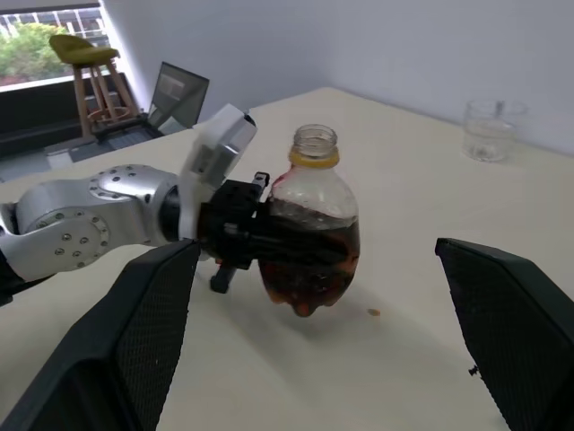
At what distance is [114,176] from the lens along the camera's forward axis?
0.867 feet

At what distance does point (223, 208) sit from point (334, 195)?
0.076 metres

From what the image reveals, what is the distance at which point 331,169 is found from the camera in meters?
0.235

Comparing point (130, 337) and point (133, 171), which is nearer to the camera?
point (130, 337)

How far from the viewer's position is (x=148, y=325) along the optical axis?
0.068m

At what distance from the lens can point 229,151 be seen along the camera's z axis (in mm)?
207

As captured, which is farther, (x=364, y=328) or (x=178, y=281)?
(x=364, y=328)

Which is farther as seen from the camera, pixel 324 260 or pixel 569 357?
pixel 324 260

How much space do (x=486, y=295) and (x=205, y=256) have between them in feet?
0.722

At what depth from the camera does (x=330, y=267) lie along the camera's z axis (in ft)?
0.811

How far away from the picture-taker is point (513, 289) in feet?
0.230

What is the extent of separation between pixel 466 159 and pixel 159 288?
22.71 inches

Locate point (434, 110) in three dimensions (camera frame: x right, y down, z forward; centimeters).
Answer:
(29.5, -20.1, 67.4)

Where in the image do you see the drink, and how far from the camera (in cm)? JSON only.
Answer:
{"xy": [308, 268], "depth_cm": 25.0}

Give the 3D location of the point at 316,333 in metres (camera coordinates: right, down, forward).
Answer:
(0.031, 0.103, 0.311)

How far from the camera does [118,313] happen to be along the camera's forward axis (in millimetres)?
63

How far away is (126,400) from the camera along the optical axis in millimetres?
60

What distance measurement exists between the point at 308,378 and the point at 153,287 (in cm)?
24.2
